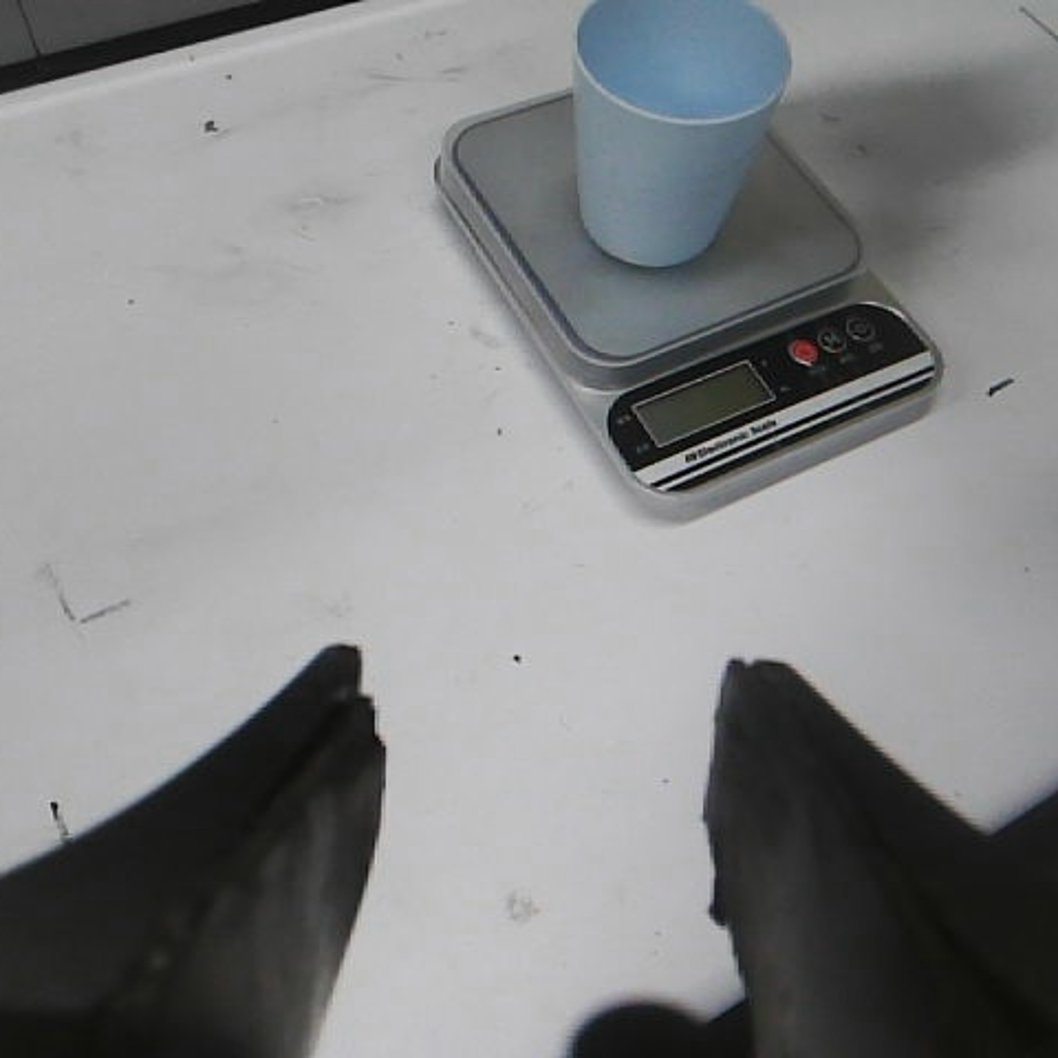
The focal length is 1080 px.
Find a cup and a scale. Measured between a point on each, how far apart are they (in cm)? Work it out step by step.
Cup: at (682, 78), depth ≈ 40.7 cm
Scale: at (726, 369), depth ≈ 42.6 cm
Gap in the image plane ≈ 10.9 cm
Depth gap = 42.6 - 40.7 = 1.9 cm
Distance = √(gap in the image plane² + depth gap²) = √(10.9² + 1.9²) = 11.1 cm
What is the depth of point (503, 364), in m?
0.447
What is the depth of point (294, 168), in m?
0.498
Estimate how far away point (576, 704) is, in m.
0.370
